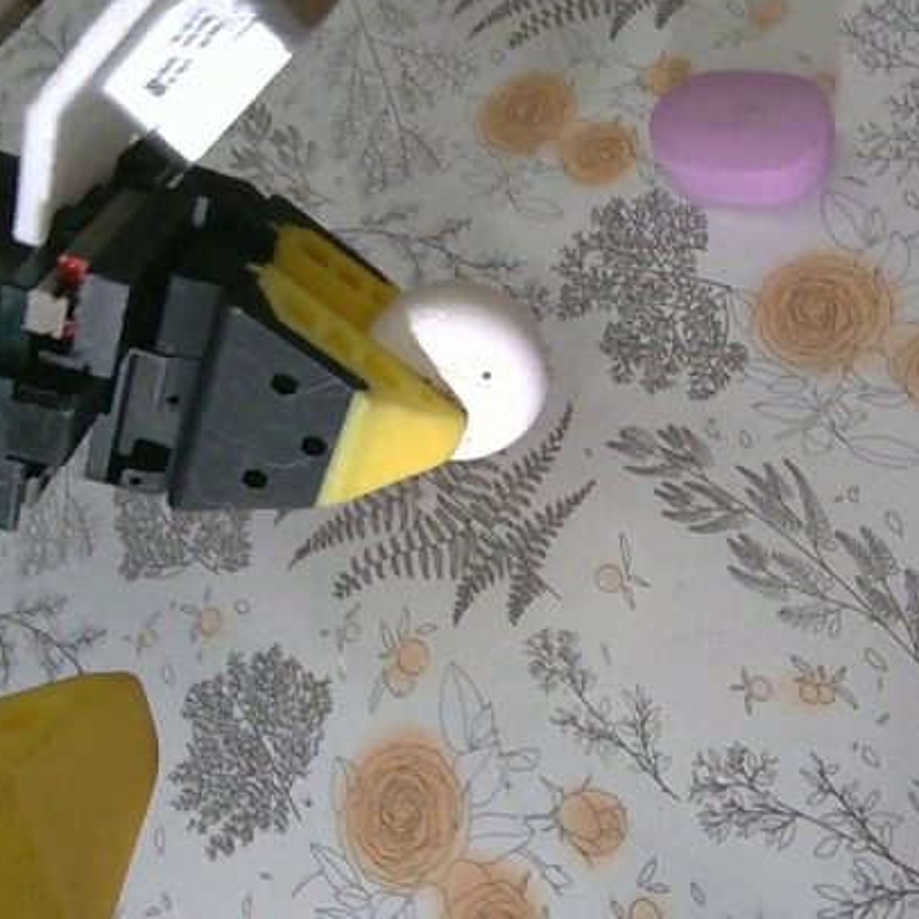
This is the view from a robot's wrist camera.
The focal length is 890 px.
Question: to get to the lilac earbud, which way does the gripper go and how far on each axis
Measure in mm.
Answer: right: 66 millimetres / up: 21 millimetres / forward: 213 millimetres

